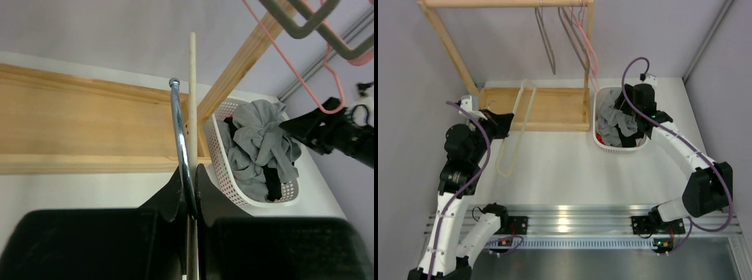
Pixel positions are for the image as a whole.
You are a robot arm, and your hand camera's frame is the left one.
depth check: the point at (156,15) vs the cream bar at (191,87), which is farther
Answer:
I'd go with the point at (156,15).
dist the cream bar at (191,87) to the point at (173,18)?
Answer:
Estimated: 505 mm.
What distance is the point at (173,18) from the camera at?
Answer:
It's about 599 mm away.
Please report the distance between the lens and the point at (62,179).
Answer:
Approximately 454 mm.
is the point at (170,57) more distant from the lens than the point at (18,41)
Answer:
Yes
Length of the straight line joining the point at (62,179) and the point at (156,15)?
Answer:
Somewhere around 454 mm.
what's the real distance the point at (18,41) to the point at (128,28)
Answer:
264 mm or so.
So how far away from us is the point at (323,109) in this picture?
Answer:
It's 430 mm away.
